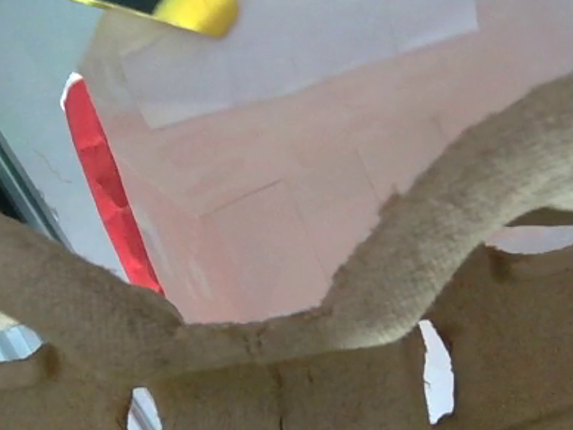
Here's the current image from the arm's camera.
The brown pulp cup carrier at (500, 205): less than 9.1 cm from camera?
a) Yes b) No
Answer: a
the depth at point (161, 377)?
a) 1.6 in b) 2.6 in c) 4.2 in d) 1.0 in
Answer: b
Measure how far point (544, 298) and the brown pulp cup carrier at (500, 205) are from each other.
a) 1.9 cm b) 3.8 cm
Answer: b
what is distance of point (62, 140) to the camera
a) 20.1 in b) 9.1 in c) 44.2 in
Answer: a
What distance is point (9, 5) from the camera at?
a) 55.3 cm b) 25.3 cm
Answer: a
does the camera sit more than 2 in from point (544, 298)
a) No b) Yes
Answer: b
